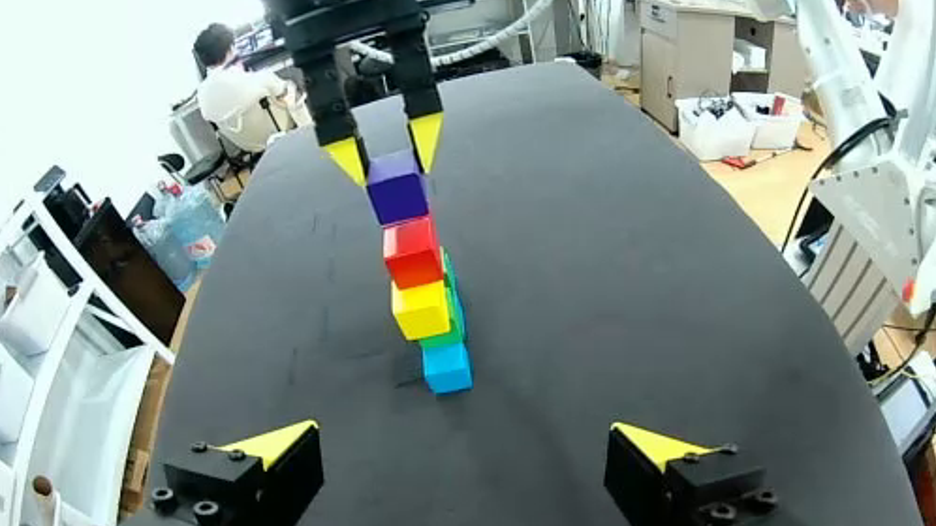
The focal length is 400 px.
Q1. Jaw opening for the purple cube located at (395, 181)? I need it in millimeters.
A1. around 32 mm

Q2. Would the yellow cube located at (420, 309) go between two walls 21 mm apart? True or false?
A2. false

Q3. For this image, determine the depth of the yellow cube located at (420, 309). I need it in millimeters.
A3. around 244 mm

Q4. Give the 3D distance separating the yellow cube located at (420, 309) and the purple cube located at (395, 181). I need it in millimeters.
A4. around 79 mm

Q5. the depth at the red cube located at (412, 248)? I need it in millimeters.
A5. around 238 mm

